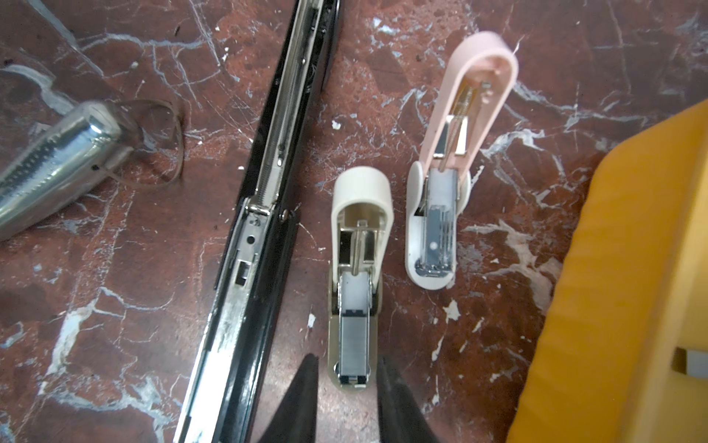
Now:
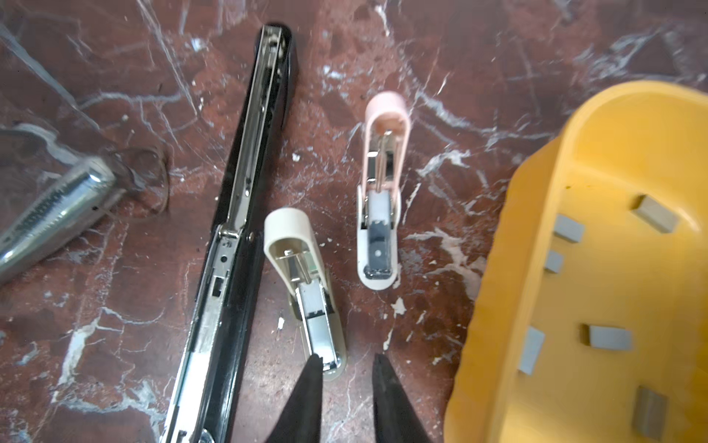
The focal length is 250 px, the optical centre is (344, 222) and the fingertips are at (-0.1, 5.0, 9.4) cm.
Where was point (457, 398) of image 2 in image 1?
[522, 423]
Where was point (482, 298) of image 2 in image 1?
[558, 307]
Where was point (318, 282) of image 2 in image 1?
[366, 274]
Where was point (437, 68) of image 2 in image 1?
[510, 29]
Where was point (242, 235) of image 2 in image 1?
[274, 212]
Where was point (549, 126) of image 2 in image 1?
[642, 108]
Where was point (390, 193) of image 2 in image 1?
[457, 174]
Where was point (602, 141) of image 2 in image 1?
out of view
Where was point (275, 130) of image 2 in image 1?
[316, 89]
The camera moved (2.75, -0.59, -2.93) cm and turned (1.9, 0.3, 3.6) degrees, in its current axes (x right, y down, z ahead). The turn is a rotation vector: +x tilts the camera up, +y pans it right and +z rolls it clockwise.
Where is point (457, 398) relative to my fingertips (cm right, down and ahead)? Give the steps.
Match in image 1: (522, 423)
Lens distortion: small
With the camera's turn undone = (522, 423) rotated by (-1.9, -0.3, -3.6) degrees = (538, 424)
Disparity in x = 538 - 457 = 81 px
Pixels from centre = 538 - 344 = 194 px
Depth = (focal length * move right - pixels from centre * move ahead) / disparity = (250 * 2.75 - 194 * (-2.93)) / 81 = (687.5 - (-568.42)) / 81 = 1255.92 / 81 = 15.5 cm
Right of the camera ≈ 7.1 cm
Down from the camera ≈ 10.2 cm
Offset = (right, down, depth) - fingertips = (7.1, 10.2, 15.5) - (-0.1, 5.0, 9.4) = (7.2, 5.2, 6.1) cm
Between the fingers? no
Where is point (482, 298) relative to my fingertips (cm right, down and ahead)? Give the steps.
Match in image 1: (558, 307)
Lens distortion: small
With the camera's turn undone = (558, 307) rotated by (-1.9, -0.3, -3.6) degrees = (563, 302)
Disparity in x = 563 - 482 = 81 px
Pixels from centre = 563 - 344 = 219 px
Depth = (focal length * move right - pixels from centre * move ahead) / disparity = (250 * 2.75 - 219 * (-2.93)) / 81 = (687.5 - (-641.67)) / 81 = 1329.17 / 81 = 16.4 cm
Right of the camera ≈ 9.1 cm
Down from the camera ≈ 4.6 cm
Offset = (right, down, depth) - fingertips = (9.1, 4.6, 16.4) - (-0.1, 5.0, 9.4) = (9.2, -0.4, 7.0) cm
Between the fingers? no
